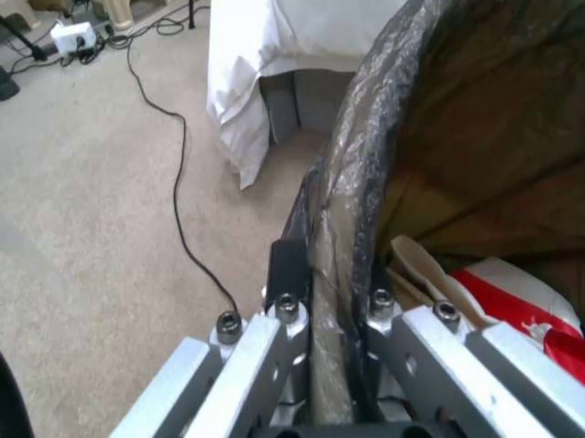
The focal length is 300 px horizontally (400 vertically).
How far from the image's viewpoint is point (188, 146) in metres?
0.921

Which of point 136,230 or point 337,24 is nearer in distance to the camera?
point 337,24

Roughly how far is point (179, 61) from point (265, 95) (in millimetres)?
687

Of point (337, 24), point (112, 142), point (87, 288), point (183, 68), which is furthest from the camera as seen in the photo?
point (183, 68)

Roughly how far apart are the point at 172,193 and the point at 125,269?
0.197 metres

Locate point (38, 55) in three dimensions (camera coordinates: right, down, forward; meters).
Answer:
(-1.207, -0.595, 1.410)

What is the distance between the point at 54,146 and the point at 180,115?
0.434 metres

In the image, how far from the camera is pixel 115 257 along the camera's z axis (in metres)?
0.721

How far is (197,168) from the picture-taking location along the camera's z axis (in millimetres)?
863

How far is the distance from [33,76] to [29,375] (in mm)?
1210

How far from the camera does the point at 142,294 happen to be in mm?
657

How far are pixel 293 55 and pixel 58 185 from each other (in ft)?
2.533

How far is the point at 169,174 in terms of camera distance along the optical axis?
0.861 metres

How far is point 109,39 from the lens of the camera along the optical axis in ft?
4.714

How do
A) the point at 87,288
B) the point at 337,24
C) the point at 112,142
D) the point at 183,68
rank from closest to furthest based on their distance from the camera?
the point at 337,24 → the point at 87,288 → the point at 112,142 → the point at 183,68

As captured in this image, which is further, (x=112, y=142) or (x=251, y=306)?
(x=112, y=142)

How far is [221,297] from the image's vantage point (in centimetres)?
63.1

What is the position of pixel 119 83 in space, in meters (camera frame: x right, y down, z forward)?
(-0.700, -0.423, 1.202)

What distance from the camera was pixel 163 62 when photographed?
126.0cm

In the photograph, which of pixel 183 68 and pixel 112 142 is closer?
pixel 112 142

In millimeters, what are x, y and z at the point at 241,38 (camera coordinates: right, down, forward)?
(-97, -267, 577)

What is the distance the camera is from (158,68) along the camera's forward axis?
1.232 meters

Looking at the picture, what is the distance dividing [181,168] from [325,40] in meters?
0.506
